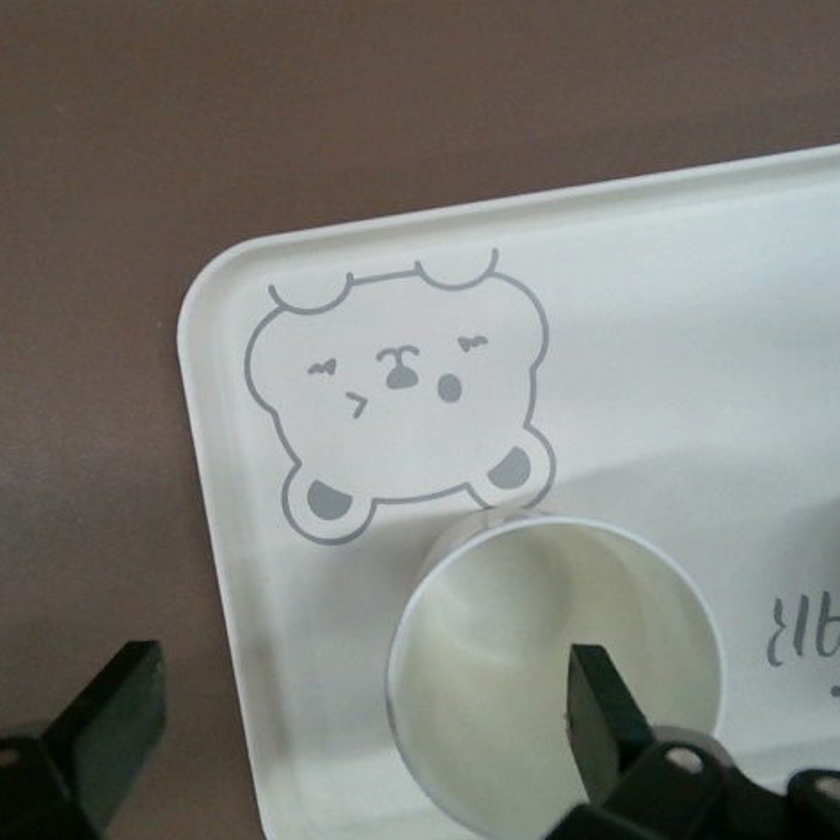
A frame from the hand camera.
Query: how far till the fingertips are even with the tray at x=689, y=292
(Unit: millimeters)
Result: 80 millimeters
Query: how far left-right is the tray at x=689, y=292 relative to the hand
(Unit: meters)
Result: Right 0.107 meters
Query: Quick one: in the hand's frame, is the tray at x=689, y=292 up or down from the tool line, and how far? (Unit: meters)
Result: Up 0.100 meters
